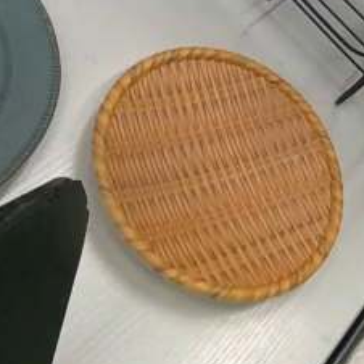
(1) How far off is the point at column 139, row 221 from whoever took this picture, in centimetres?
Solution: That's 38.1 centimetres.
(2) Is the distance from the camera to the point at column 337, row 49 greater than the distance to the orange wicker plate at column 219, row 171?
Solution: Yes
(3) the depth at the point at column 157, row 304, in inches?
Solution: The depth is 15.0 inches.
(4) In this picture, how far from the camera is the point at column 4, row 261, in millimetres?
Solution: 113 millimetres or so.
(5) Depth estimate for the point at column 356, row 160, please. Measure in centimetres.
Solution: I'd estimate 48.6 centimetres.
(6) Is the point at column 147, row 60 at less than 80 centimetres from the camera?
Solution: Yes
